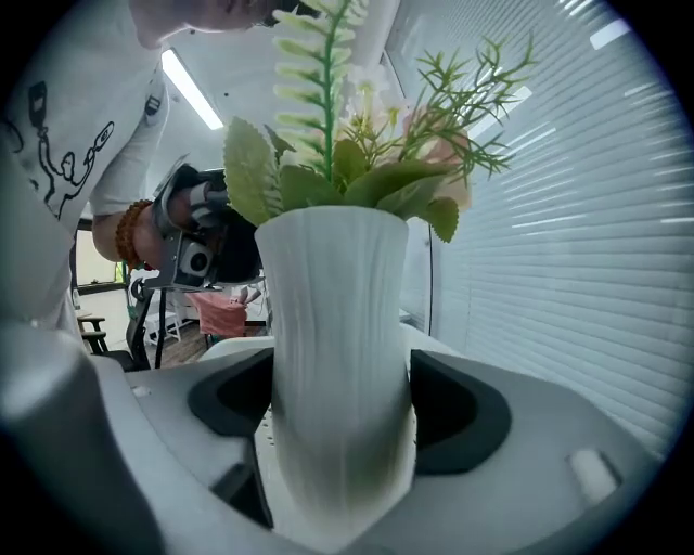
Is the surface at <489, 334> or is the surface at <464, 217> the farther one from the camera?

The surface at <464, 217>

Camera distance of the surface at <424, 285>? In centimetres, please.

63.2 cm

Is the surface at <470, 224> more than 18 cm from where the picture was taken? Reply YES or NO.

YES

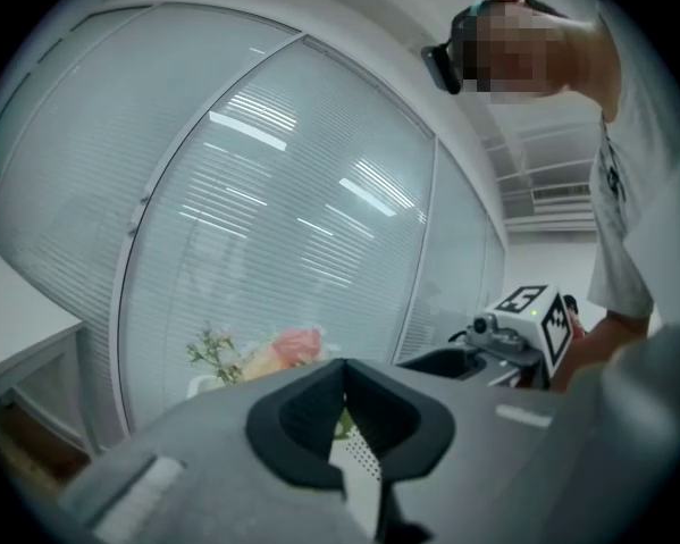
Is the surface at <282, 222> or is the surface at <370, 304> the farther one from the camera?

The surface at <370, 304>

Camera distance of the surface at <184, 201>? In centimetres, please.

37.7 cm

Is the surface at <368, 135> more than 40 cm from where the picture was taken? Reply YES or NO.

YES

